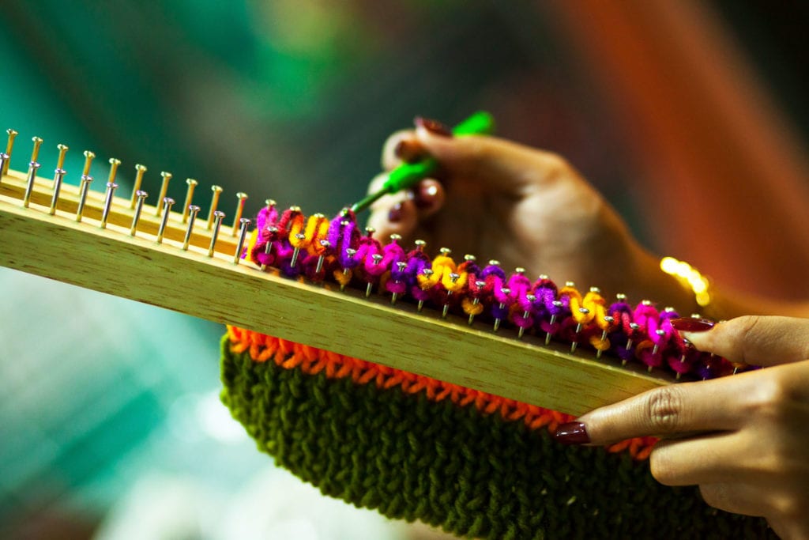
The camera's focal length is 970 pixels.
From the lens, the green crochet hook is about 19.8 inches away.
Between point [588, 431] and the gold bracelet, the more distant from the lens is the gold bracelet.
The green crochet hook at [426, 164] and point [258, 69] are 5.0 inches apart.
